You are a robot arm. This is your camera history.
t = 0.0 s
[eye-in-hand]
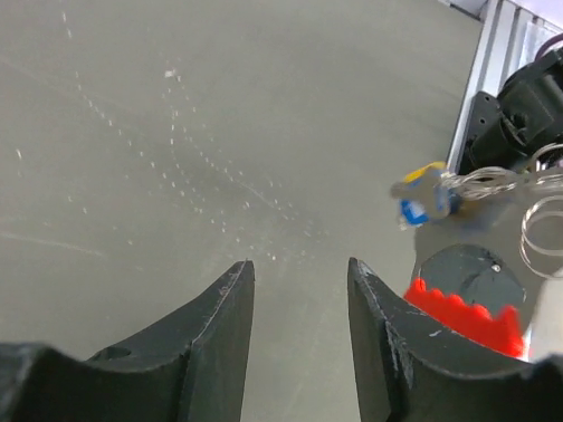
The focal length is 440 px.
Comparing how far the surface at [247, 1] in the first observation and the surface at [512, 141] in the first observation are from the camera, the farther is the surface at [247, 1] in the first observation.
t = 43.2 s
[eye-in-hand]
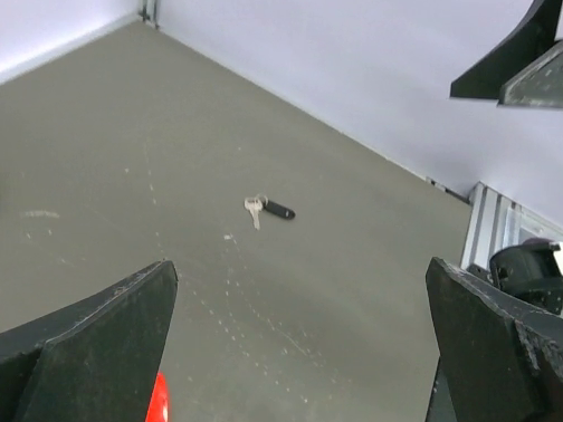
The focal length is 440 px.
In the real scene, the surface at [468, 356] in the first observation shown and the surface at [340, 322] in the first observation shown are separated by 33 cm, point to point.
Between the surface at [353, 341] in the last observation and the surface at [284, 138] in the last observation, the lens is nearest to the surface at [353, 341] in the last observation.
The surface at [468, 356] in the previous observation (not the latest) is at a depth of 7 cm.
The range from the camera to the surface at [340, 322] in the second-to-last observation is 39 cm.
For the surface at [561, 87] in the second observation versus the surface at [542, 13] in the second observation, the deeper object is the surface at [542, 13] in the second observation.
